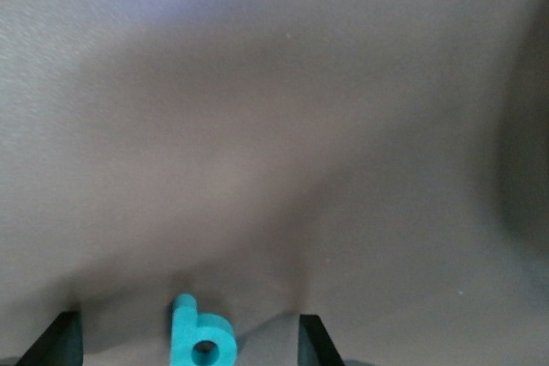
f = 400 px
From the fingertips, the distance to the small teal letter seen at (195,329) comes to 2.2cm.
